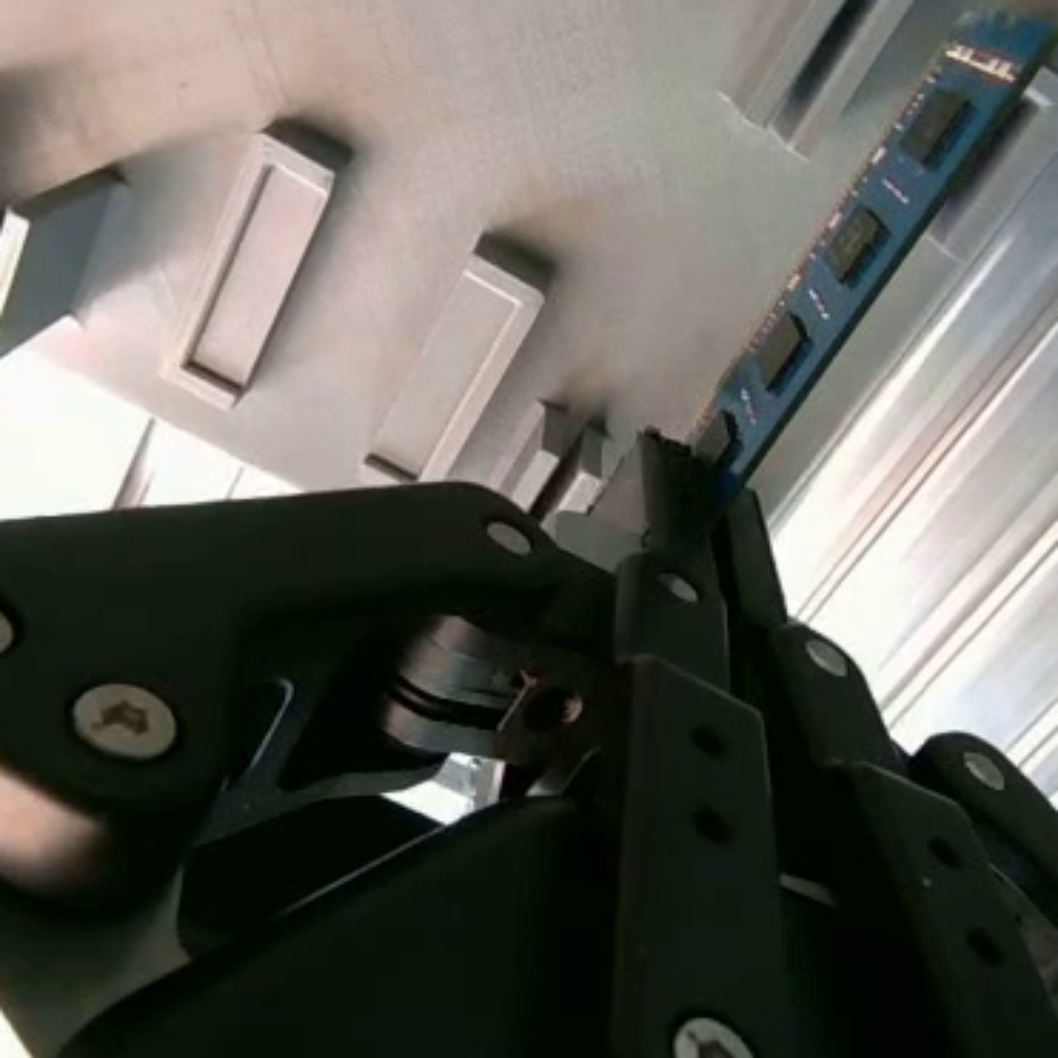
Operator: To drag the narrow grey slotted block located at (278, 201) away from the grey fixture block located at (828, 24), should I pull it leftward in the picture?
Robot: yes
Operator: Rotate this image 180 degrees: would the narrow grey slotted block located at (278, 201) then appear lower than the grey fixture block located at (828, 24)?
Robot: no
Operator: If a robot asked for the leftmost of the grey fixture block located at (828, 24) and the narrow grey slotted block located at (278, 201) picked the grey fixture block located at (828, 24), did it make a mistake?
Robot: yes
